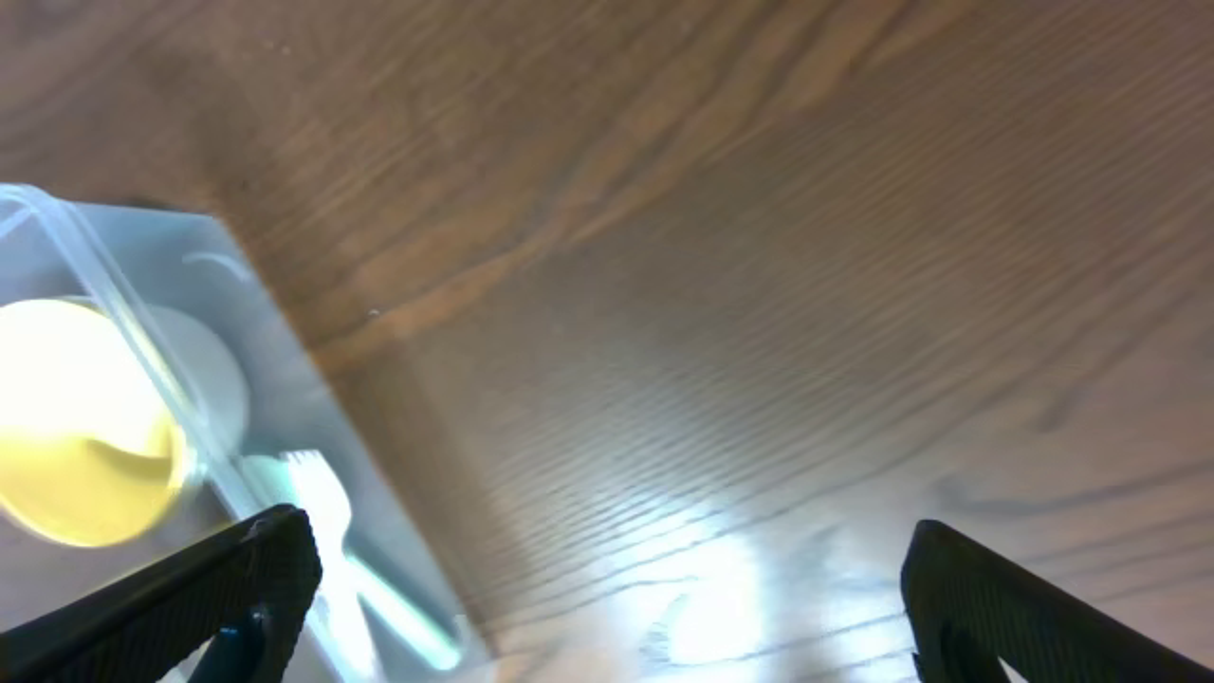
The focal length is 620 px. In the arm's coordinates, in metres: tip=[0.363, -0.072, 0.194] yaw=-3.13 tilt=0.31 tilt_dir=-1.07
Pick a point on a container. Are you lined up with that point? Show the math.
Container: at (141, 262)
Spot straight below the gripper: (667, 346)
Gap right in the picture ≈ -0.247 m
Gap up in the picture ≈ 0.039 m
Picture right, in the arm's axes = (cos(yaw), sin(yaw)) = (cos(-3.13), sin(-3.13)) = (-1.000, -0.012)
Picture up, in the arm's axes = (-sin(yaw), cos(yaw)) = (0.012, -1.000)
Move = gap right × picture right + gap up × picture up = -0.247 × (-1.000, -0.012) + 0.039 × (0.012, -1.000) = (0.247, -0.036) m
New position = tip + move = (0.363, -0.072) + (0.247, -0.036) = (0.610, -0.108) m
Distance to move = √(0.247² + (-0.036)²) = 0.250 m
Lined up (within 0.02 m)? 0.250 ≥ 0.02, so no
